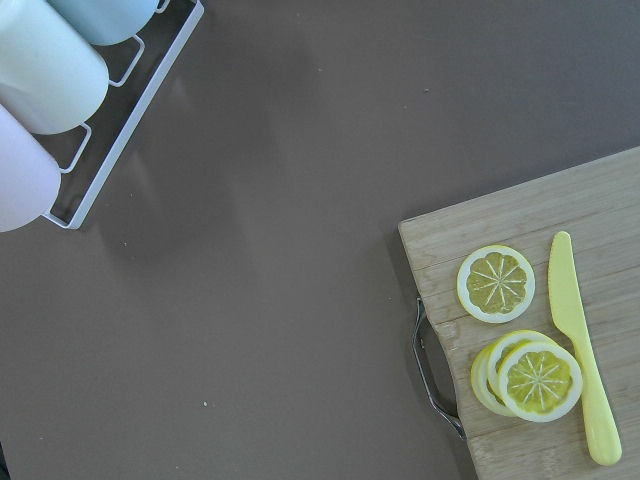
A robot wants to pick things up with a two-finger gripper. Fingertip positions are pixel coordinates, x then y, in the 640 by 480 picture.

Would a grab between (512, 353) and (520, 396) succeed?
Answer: No

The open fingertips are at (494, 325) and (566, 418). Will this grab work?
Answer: Yes

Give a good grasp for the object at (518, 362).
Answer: [[497, 322], [550, 428]]

